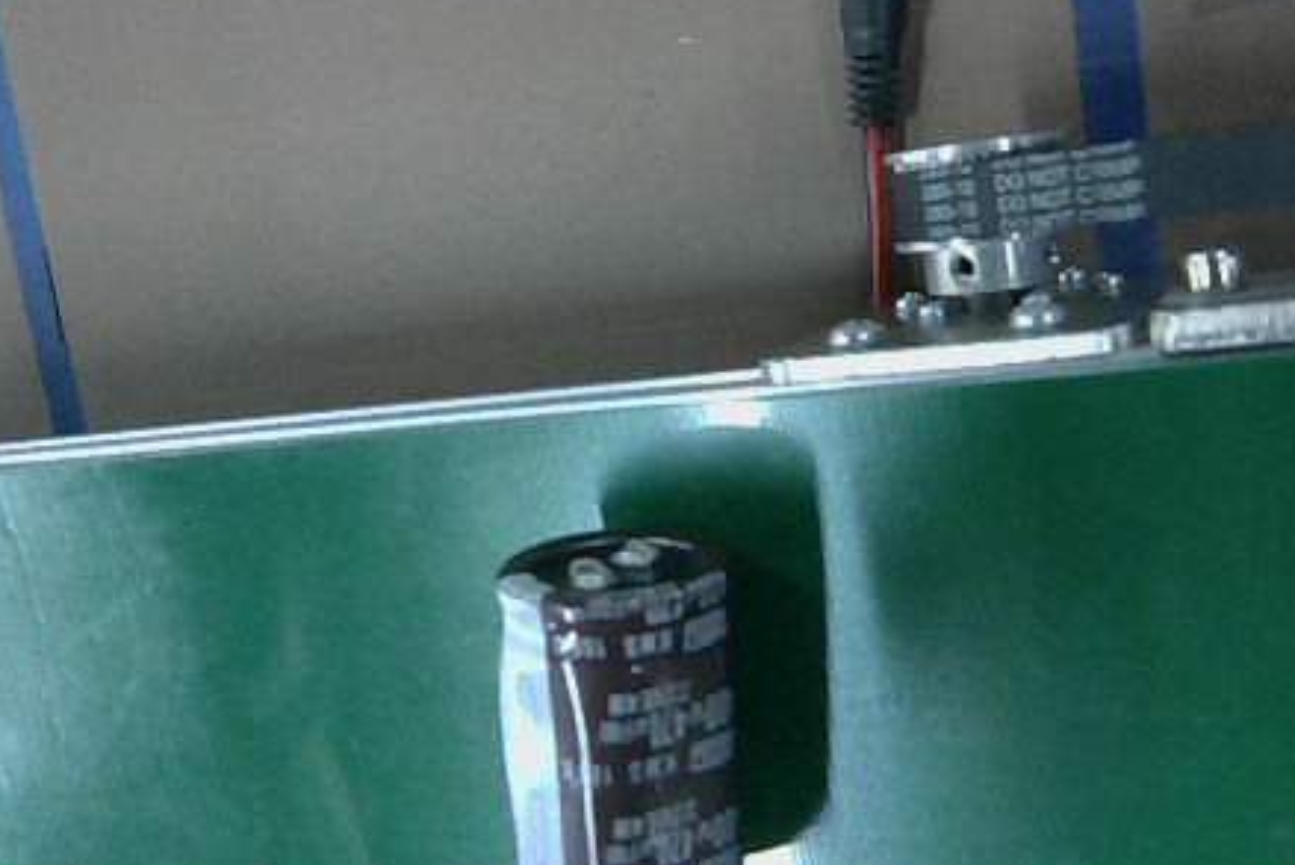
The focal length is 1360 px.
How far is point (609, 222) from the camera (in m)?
0.257
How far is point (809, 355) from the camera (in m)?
0.180
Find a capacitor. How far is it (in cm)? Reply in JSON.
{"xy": [612, 677], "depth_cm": 16.9}
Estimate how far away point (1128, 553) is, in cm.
16.9
